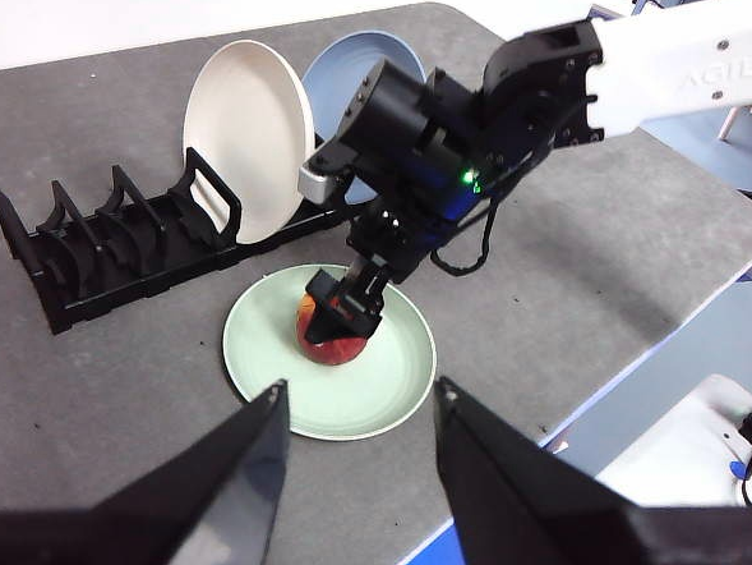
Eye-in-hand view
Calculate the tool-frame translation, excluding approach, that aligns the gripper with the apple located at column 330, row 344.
Left by 1.1 inches, down by 6.2 inches
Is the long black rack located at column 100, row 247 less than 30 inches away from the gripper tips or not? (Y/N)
Y
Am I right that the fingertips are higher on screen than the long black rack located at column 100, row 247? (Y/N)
N
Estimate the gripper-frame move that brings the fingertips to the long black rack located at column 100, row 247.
Left by 9.0 inches, down by 3.1 inches, forward by 14.5 inches
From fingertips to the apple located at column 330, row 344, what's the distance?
14.8 inches
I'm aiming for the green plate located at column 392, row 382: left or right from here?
Right
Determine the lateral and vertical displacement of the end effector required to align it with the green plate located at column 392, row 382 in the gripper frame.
Right by 1.1 inches, down by 8.3 inches
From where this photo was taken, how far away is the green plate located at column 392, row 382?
21.5 inches
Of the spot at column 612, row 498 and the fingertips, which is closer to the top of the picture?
The fingertips
